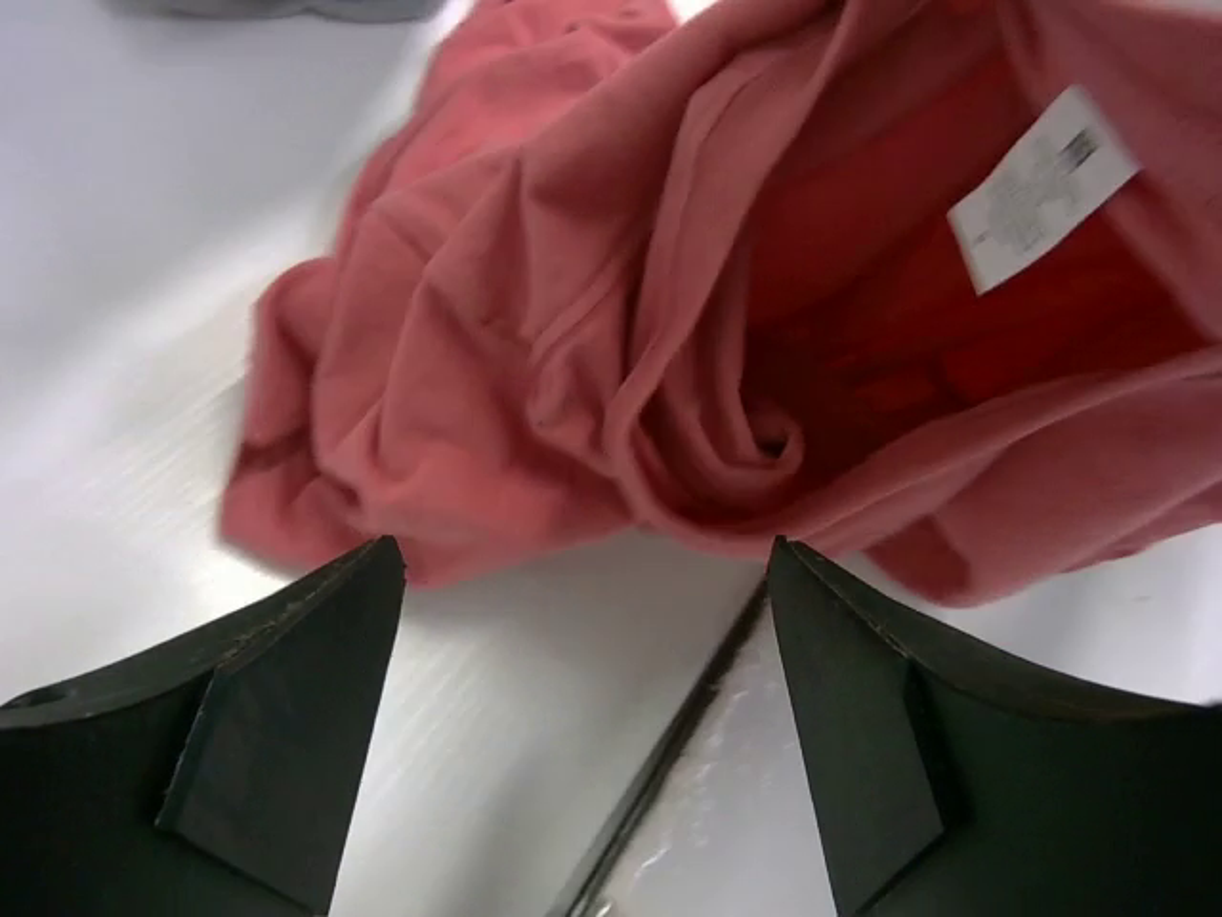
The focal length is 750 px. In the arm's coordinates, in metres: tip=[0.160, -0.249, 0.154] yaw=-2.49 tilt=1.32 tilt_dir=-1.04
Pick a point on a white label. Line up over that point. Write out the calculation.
White label: at (1028, 211)
Spot straight below the gripper: (427, 664)
Gap right in the picture ≈ 0.083 m
Gap up in the picture ≈ 0.075 m
Picture right, in the arm's axes = (cos(yaw), sin(yaw)) = (cos(-2.49), sin(-2.49)) = (-0.795, -0.606)
Picture up, in the arm's axes = (-sin(yaw), cos(yaw)) = (0.606, -0.795)
Move = gap right × picture right + gap up × picture up = 0.083 × (-0.795, -0.606) + 0.075 × (0.606, -0.795) = (-0.021, -0.110) m
New position = tip + move = (0.160, -0.249) + (-0.021, -0.110) = (0.139, -0.359) m
Length of the move = √((-0.021)² + (-0.110)²) = 0.112 m
Already lined up (within 0.02 m)? 0.112 ≥ 0.02, so no
